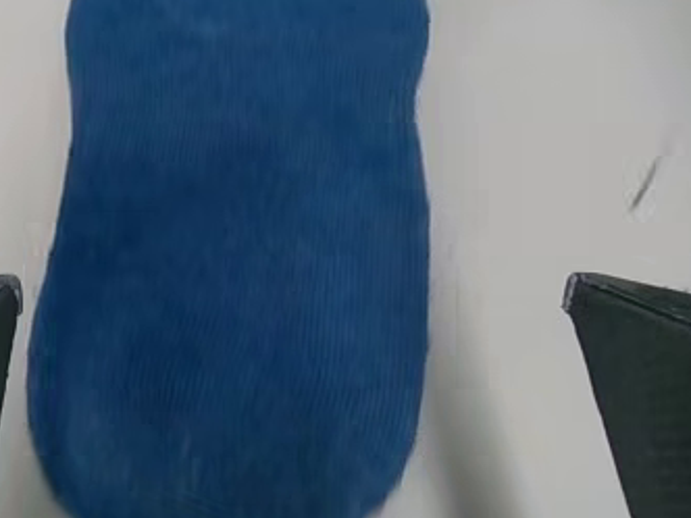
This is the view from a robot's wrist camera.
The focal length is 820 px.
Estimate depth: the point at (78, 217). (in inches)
6.5in or so.
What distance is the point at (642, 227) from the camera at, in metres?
It's roughly 0.179m from the lens.
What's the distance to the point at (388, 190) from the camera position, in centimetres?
Depth: 16.7cm.
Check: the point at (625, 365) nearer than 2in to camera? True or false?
False
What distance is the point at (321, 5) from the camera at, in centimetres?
I'd say 19.6cm.
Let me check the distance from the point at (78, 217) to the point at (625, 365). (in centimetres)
Close to 11.2cm.
